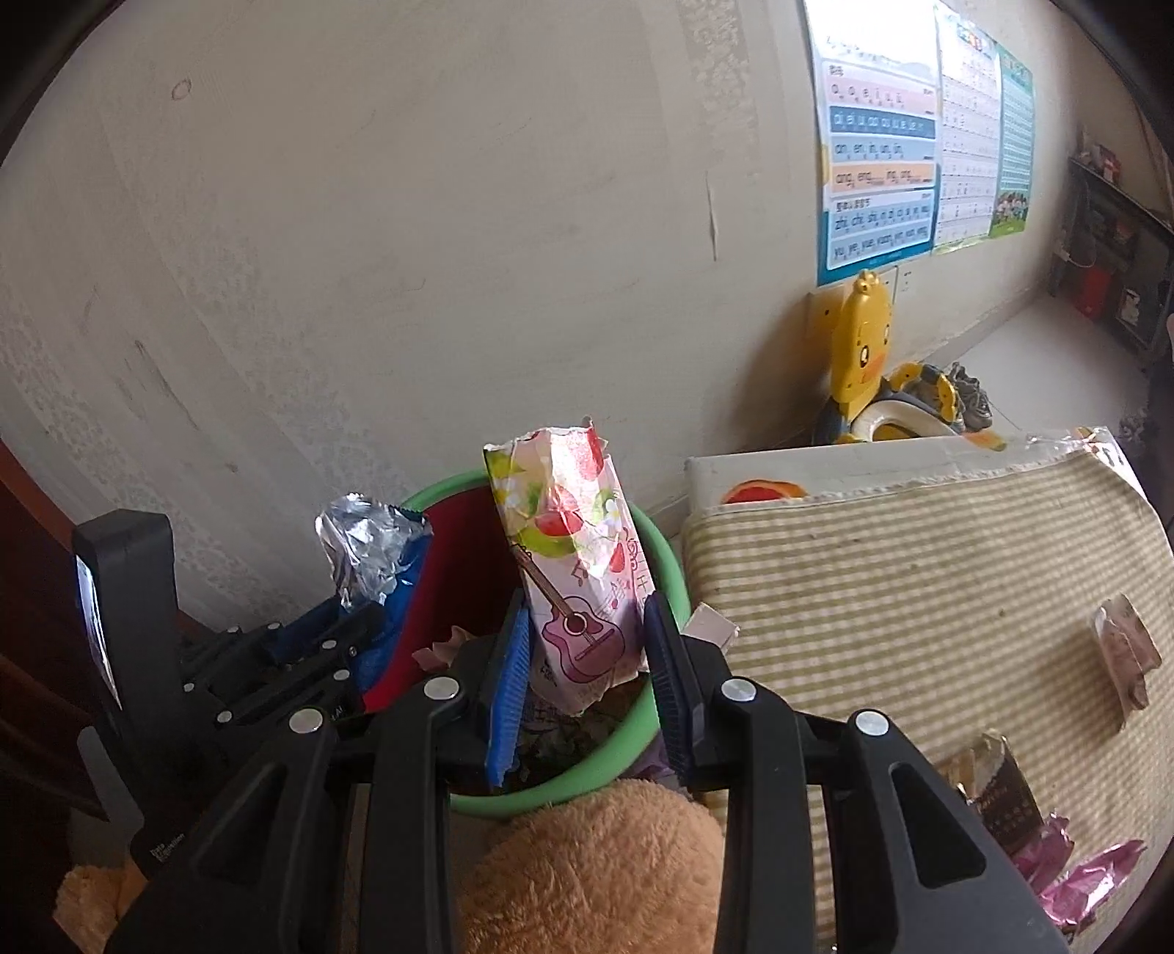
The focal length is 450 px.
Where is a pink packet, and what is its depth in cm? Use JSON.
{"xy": [579, 573], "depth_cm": 11.3}
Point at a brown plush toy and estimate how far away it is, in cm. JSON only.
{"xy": [602, 873], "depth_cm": 13.7}
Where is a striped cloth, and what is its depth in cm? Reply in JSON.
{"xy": [916, 573], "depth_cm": 24.5}
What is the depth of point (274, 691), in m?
0.128
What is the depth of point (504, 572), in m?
0.412
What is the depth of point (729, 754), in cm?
6.5
